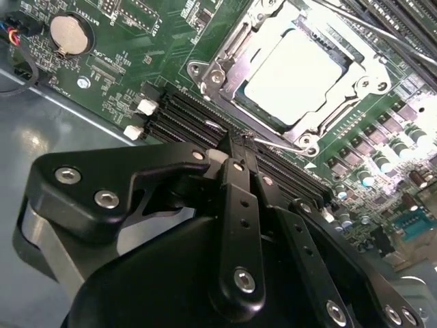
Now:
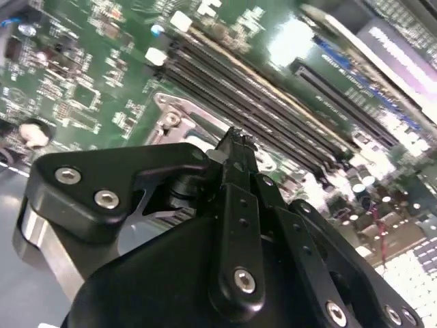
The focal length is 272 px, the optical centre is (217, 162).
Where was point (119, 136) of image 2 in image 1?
[184, 40]
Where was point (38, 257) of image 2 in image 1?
on the gripper
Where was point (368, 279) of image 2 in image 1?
on the gripper
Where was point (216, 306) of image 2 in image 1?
on the gripper
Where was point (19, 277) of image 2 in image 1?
hidden
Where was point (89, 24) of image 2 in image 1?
out of view
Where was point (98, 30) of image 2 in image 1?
out of view
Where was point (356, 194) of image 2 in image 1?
out of view
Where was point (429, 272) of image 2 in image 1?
out of view
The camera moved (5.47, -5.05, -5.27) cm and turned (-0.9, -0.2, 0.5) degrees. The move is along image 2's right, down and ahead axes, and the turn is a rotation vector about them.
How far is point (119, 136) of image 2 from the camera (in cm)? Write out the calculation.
Match in image 1: (184, 40)
Lens distortion: small
Without the rotation = (184, 40) rotated by (0.9, 0.2, -0.5) degrees = (184, 35)
Parallax in y = 35 - 136 = -101 px
Pixels from centre = 35 - 162 = -127 px
Depth = (focal length * move down - pixels from centre * move ahead) / parallax = (272 * (-5.05) - (-127) * (-5.27)) / (-101) = (-1373.6 - 669.29) / (-101) = -2042.89 / (-101) = 20.2 cm
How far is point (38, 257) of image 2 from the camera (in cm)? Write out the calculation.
Match in image 1: it moves with the camera, so can't triangulate
Estimated depth ~ 7.6 cm
